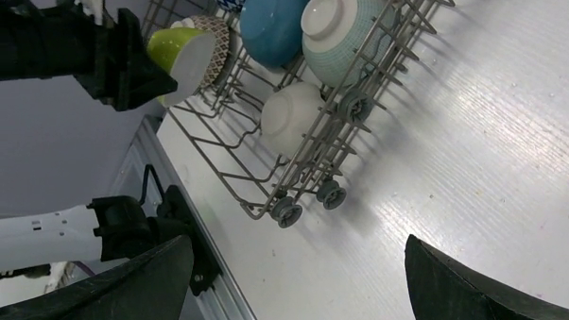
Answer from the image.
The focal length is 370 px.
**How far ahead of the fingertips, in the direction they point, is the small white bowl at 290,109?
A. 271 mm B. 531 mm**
A

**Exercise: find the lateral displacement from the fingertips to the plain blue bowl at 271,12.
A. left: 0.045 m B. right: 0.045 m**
A

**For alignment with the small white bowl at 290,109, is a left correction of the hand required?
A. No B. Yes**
B

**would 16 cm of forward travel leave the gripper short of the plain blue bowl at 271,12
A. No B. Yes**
B

